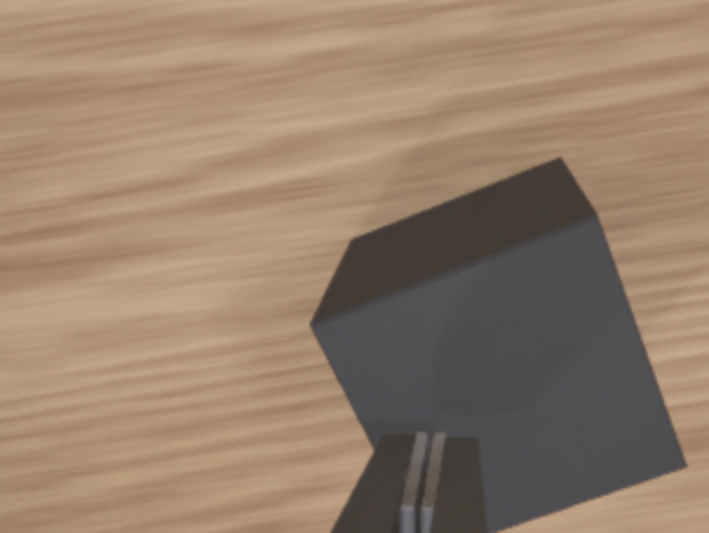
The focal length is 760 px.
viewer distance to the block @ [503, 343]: 13.6 centimeters.
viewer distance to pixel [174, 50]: 18.3 centimeters.
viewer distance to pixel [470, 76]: 17.5 centimeters.
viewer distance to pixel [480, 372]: 13.8 centimeters.
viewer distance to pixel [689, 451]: 19.8 centimeters.
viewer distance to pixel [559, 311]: 13.2 centimeters.
